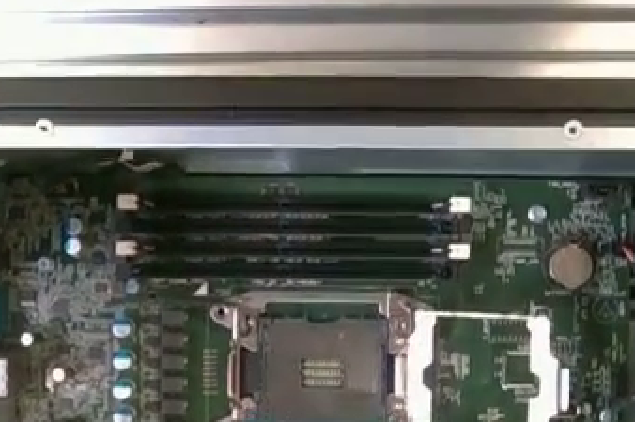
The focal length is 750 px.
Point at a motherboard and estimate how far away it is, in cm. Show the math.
Location: (160, 306)
Opposite edges: (8, 375), (624, 375)
Apparent size = 624 - 8 = 616 px
Physical size ~ 28.6 cm
Depth = focal length * physical size / apparent size = 750 * 28.6 / 616 = 34.8 cm
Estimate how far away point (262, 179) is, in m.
0.34
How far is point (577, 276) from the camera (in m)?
0.34
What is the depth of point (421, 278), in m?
0.34
